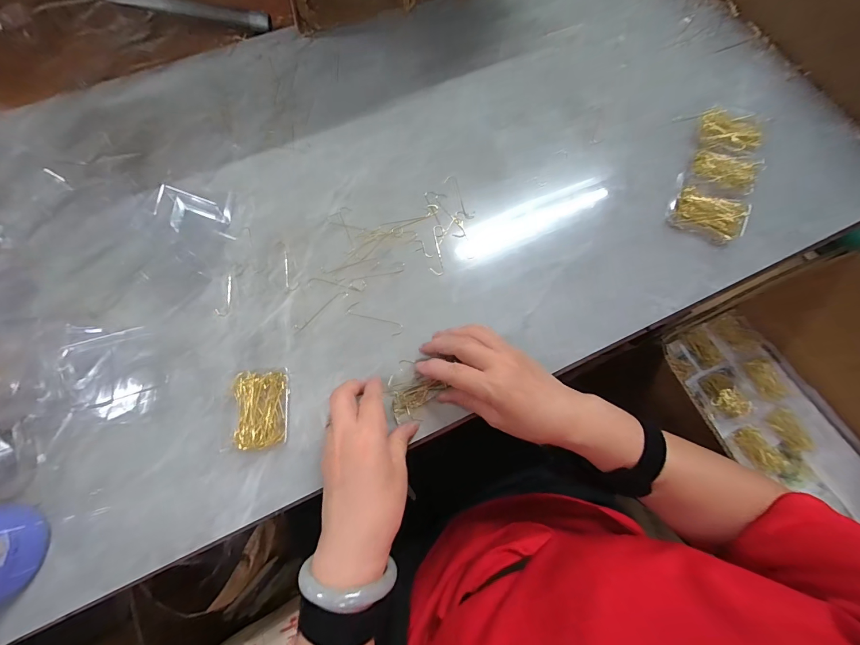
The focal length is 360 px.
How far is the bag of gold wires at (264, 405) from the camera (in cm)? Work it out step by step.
Edge pixels: (261, 371), (261, 450)
True span ≈ 7.5 cm
Apparent span = 450 - 371 = 79 px
Distance = focal length * true span / apparent span = 360 * 7.5 / 79 = 34.2 cm
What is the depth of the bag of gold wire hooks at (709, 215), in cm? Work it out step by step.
Edge pixels: (670, 204), (745, 226)
True span ≈ 8.8 cm
Apparent span = sqrt((745 - 670)^2 + (226 - 204)^2) = 78 px
Distance = focal length * true span / apparent span = 360 * 8.8 / 78 = 40.6 cm
